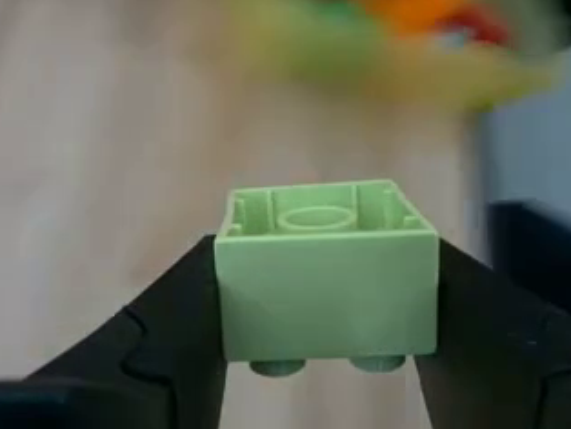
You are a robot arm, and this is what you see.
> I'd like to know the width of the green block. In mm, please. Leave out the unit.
32
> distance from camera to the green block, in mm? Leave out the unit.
83
